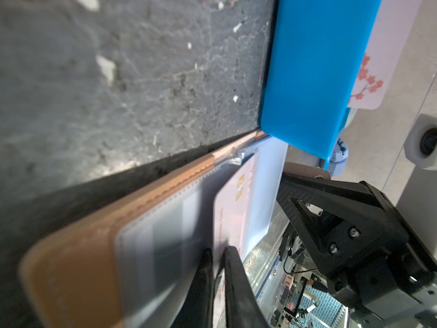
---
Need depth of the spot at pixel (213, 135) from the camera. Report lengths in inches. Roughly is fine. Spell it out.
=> Three inches.
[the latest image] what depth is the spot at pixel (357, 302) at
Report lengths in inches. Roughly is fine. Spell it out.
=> Five inches.
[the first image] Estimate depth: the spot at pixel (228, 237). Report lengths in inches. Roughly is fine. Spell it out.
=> Four inches.
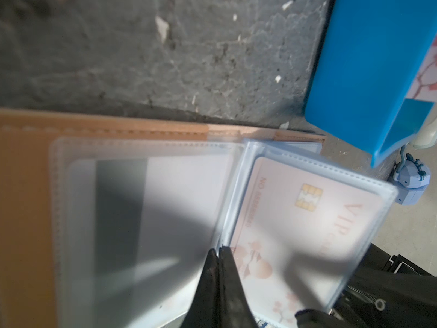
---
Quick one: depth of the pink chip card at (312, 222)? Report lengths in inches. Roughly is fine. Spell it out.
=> Three inches.
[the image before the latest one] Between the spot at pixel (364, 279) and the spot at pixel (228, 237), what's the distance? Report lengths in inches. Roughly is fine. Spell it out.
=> Four inches.
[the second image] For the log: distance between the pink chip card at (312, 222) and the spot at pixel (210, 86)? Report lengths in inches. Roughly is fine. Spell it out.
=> Three inches.
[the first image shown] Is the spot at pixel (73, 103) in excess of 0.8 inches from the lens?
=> Yes.
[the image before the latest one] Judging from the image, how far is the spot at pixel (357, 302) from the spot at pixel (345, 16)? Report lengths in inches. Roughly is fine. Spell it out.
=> Seven inches.
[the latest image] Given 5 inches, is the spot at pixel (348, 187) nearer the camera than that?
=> Yes.
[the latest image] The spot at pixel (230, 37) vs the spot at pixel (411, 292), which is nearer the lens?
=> The spot at pixel (230, 37).
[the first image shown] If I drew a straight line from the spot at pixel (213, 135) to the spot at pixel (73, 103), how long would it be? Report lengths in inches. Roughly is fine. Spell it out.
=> Two inches.
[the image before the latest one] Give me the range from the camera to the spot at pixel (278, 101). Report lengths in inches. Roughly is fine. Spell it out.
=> Four inches.
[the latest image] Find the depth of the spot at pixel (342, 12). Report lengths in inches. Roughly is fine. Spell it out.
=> Three inches.
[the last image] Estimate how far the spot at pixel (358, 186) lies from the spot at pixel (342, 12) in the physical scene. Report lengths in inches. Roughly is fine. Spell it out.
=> Three inches.
